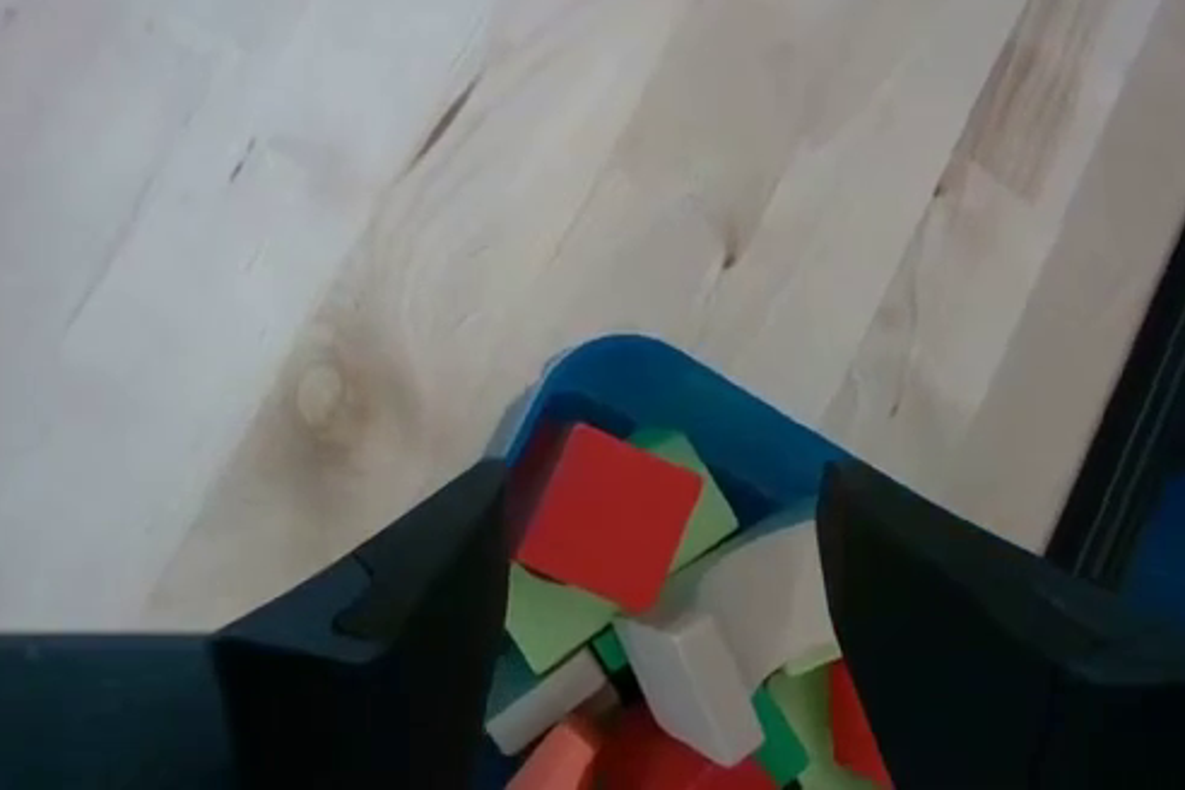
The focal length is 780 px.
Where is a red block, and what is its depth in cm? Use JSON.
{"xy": [615, 499], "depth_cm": 15.1}
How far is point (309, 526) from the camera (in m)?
0.198
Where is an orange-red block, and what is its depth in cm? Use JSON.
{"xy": [572, 733], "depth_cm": 18.3}
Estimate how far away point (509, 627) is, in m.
0.176
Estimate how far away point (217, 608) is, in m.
0.193
